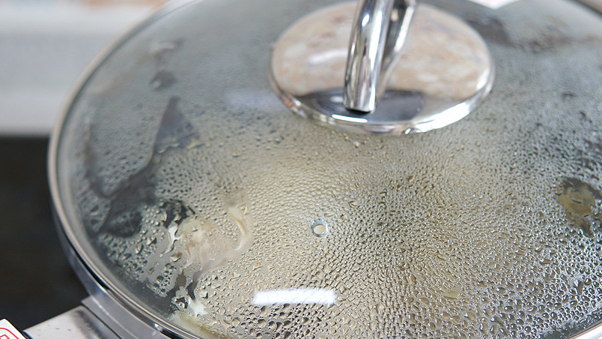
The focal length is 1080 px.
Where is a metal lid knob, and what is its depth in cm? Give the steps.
Pixel: (382, 59)
Edge pixels: (270, 63), (490, 59)
Size in pixels = √((490 − 270)² + (63 − 59)²) = 220 px
Physical size ≈ 9.1 cm
Distance = focal length × physical size ÷ size in pixels = 1080 × 9.1 ÷ 220 = 44.7 cm
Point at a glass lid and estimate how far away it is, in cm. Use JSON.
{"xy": [386, 191], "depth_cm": 42.4}
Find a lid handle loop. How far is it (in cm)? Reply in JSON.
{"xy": [379, 28], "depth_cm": 42.0}
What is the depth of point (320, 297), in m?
0.405
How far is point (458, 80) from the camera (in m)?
0.452
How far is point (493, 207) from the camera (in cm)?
42.3
